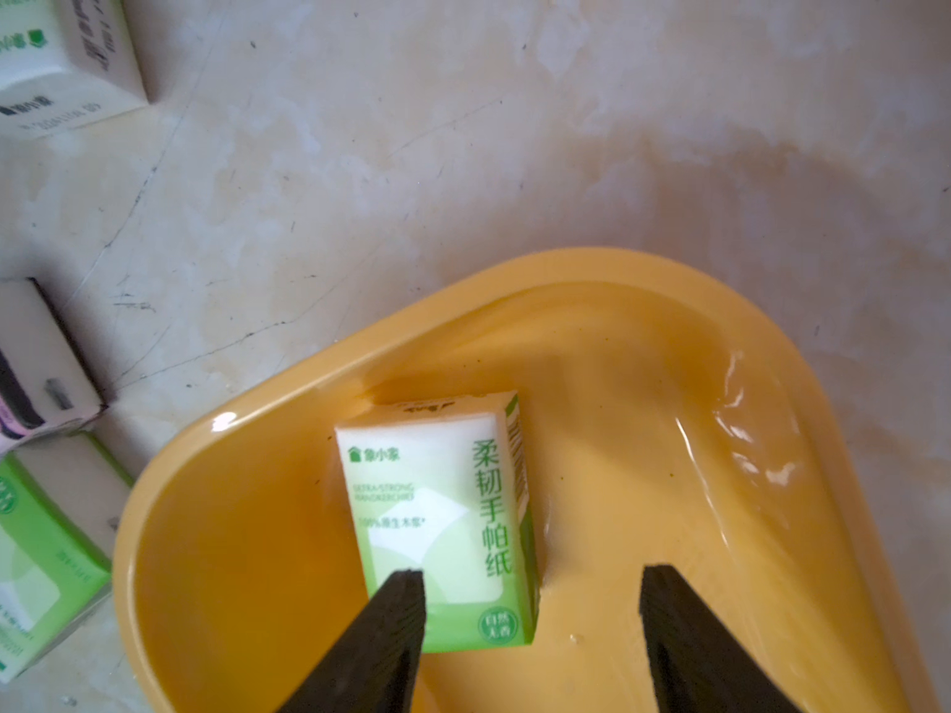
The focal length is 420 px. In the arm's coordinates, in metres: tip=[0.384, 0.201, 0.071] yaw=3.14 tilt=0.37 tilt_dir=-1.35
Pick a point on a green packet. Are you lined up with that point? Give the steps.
Green packet: at (55, 583)
Where the gripper would land: (538, 515)
Offset right in the picture ≈ -0.170 m
Offset up in the picture ≈ -0.026 m
Picture right, in the arm's axes = (cos(yaw), sin(yaw)) = (cos(3.14), sin(3.14)) = (-1.000, 0.002)
Picture up, in the arm's axes = (-sin(yaw), cos(yaw)) = (-0.002, -1.000)
Move = offset right × picture right + offset up × picture up = -0.170 × (-1.000, 0.002) + (-0.026) × (-0.002, -1.000) = (0.170, 0.026) m
Target = tip + move = (0.384, 0.201) + (0.170, 0.026) = (0.554, 0.227) m
Length of the move = √(0.170² + 0.026²) = 0.172 m
Lined up (within 0.02 m)? 0.172 ≥ 0.02, so no
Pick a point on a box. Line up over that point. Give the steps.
Box: at (434, 475)
Where the gripper would land: (538, 515)
Offset right in the picture ≈ -0.029 m
Offset up in the picture ≈ 0.019 m
Picture right, in the arm's axes = (cos(yaw), sin(yaw)) = (cos(3.14), sin(3.14)) = (-1.000, 0.002)
Picture up, in the arm's axes = (-sin(yaw), cos(yaw)) = (-0.002, -1.000)
Move = offset right × picture right + offset up × picture up = -0.029 × (-1.000, 0.002) + 0.019 × (-0.002, -1.000) = (0.029, -0.019) m
Target = tip + move = (0.384, 0.201) + (0.029, -0.019) = (0.413, 0.182) m
Length of the move = √(0.029² + (-0.019)²) = 0.035 m
Lined up before moving (within 0.02 m)? 0.035 ≥ 0.02, so no
